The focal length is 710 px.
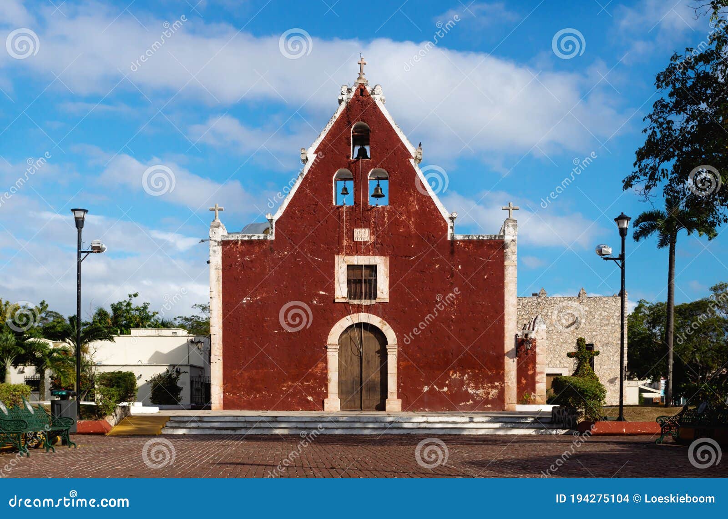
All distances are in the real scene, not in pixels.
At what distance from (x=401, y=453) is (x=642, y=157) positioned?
7749 mm

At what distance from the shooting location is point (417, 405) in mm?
20859

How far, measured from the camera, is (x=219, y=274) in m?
21.2

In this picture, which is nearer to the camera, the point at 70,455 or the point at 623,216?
the point at 70,455

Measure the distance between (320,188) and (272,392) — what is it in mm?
6283

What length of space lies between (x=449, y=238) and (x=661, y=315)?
3050cm

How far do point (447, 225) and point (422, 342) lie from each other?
3.61 metres

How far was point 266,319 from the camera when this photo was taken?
21.0 m

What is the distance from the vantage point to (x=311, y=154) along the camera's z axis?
70.7 feet

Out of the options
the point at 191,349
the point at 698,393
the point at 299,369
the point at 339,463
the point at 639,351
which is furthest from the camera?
the point at 639,351

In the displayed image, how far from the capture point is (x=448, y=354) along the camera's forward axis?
68.9 feet

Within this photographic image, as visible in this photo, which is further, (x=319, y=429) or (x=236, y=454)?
(x=319, y=429)

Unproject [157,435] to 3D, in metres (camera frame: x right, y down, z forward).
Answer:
(-4.99, 4.26, 17.11)

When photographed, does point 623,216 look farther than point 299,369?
No

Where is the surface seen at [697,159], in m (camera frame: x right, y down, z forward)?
(6.52, -1.95, 13.84)

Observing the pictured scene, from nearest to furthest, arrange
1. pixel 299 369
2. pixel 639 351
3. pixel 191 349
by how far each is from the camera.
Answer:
1. pixel 299 369
2. pixel 191 349
3. pixel 639 351

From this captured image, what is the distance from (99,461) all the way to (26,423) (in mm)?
1798

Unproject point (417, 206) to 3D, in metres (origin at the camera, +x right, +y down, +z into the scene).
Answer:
(1.64, -1.61, 21.55)

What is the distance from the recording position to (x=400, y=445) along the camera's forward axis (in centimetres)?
1463

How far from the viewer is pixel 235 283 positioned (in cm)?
2119

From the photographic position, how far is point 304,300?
69.3ft

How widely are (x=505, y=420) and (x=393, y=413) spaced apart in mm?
3240

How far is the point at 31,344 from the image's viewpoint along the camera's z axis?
29547 millimetres
